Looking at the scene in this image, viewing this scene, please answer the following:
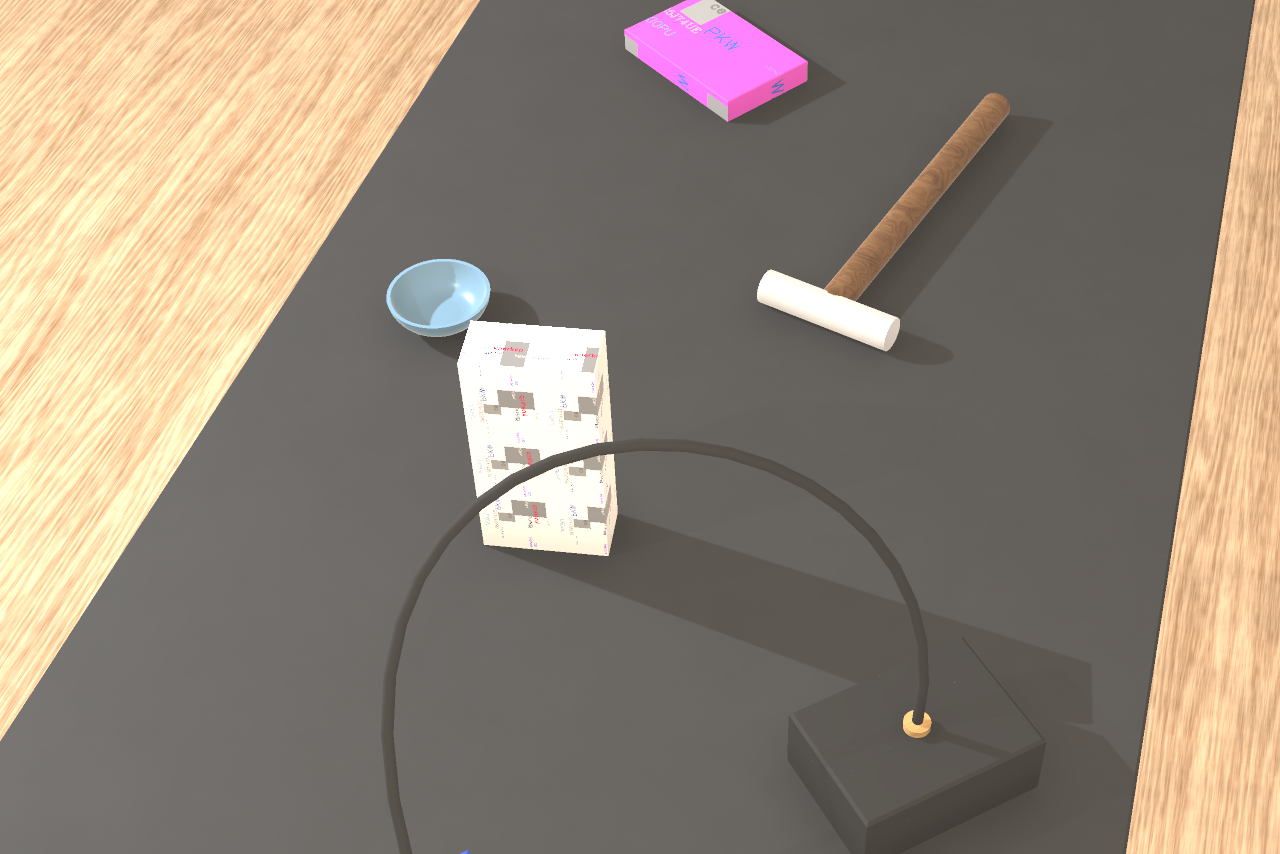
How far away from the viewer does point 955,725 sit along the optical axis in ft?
3.707

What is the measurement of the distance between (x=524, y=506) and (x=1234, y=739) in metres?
1.283

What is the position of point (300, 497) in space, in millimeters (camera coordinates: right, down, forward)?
(-243, 50, 1349)

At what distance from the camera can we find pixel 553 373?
1.178 metres

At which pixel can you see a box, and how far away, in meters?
(716,56), 1.669 meters

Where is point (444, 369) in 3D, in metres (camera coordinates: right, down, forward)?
(-0.149, -0.044, 1.435)

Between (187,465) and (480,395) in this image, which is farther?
(187,465)

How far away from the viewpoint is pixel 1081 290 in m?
1.471

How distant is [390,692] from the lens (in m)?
0.995

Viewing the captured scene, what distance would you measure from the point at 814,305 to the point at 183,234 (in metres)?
1.764

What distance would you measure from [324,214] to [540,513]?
1810 mm

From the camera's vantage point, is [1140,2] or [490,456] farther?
[1140,2]

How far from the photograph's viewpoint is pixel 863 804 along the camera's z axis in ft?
3.589

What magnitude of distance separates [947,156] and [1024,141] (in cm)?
9.2

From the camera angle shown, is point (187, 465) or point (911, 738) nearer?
point (911, 738)

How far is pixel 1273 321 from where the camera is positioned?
2738 mm

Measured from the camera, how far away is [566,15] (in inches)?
69.35

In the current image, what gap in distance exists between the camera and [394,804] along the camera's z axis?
1012 millimetres
